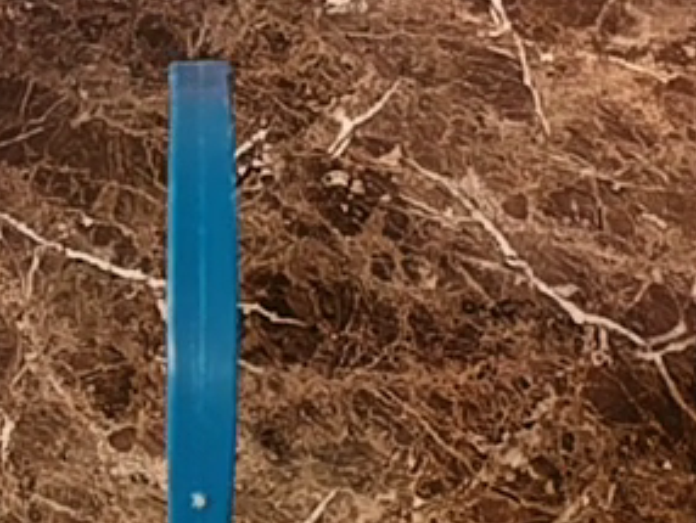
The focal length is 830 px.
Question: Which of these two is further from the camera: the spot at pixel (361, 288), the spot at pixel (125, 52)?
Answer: the spot at pixel (125, 52)

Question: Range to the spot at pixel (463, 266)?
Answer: about 46.3 cm

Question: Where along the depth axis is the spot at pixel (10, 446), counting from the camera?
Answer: about 45.7 cm

